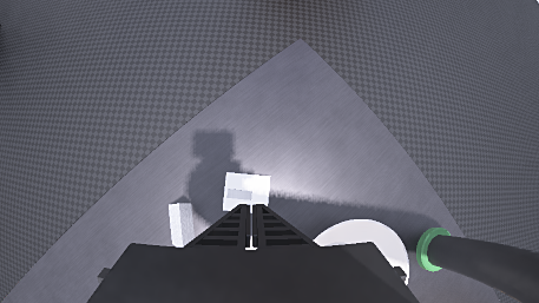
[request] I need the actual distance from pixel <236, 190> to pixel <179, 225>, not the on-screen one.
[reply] Approximately 115 mm.
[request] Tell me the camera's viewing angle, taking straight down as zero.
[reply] Approximately 12 degrees.
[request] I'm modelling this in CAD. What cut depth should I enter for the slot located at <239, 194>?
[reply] Approximately 8 mm.
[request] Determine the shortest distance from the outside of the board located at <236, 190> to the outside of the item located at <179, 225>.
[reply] Approximately 54 mm.
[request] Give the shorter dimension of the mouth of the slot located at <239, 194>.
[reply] Approximately 15 mm.
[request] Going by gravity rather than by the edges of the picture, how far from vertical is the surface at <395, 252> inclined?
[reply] Approximately 22 degrees.
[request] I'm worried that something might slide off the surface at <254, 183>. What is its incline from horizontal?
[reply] Approximately 0 degrees.
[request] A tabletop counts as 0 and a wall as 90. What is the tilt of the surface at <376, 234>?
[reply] Approximately 66 degrees.
